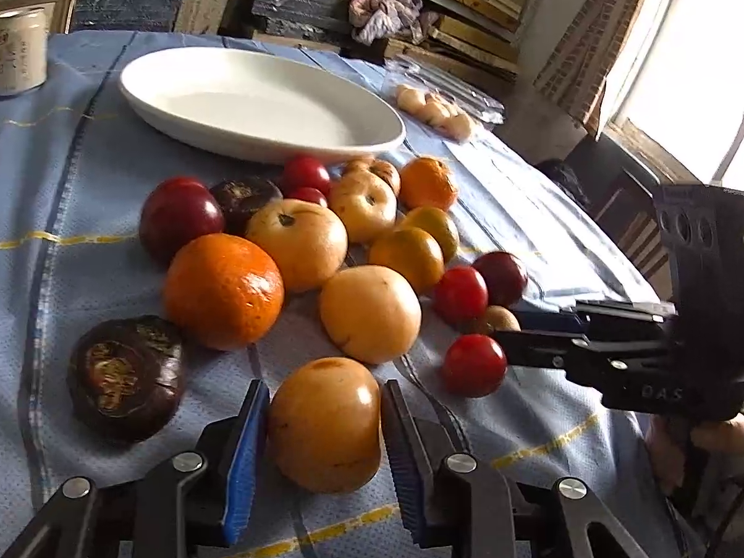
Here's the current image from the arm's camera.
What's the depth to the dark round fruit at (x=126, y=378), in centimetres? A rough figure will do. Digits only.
11
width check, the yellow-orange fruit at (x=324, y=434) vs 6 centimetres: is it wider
No
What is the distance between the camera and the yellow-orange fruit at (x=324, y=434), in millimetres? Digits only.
97
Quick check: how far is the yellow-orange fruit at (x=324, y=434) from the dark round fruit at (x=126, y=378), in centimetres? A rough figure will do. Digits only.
6
